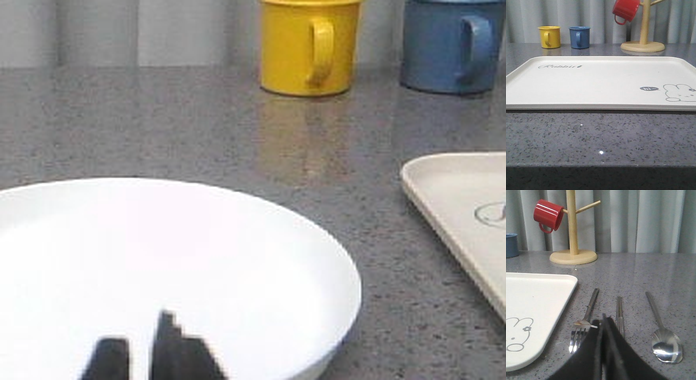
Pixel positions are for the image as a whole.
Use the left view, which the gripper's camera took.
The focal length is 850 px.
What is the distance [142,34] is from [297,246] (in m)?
0.405

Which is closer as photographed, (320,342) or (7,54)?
(320,342)

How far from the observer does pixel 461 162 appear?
1.526 feet

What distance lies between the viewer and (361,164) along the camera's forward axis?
492mm

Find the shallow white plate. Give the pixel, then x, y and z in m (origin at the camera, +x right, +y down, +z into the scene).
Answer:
(32, 286), at (-0.089, 0.039, 0.337)

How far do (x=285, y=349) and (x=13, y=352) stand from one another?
0.095m

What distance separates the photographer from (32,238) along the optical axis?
37.3 cm

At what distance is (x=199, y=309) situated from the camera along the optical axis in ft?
1.071

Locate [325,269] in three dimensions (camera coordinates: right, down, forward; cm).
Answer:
(2.7, 3.0, 33.2)

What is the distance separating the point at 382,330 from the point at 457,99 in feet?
1.136

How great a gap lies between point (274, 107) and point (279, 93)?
0.039 meters

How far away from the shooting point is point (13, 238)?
0.369m

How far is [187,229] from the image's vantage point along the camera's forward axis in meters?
0.385

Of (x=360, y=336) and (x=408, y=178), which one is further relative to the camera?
(x=408, y=178)

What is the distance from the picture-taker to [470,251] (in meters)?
0.358

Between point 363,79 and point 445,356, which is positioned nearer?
point 445,356

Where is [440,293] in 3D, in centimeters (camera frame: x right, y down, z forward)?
(7.3, 4.1, 34.8)

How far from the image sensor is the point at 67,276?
0.347 m
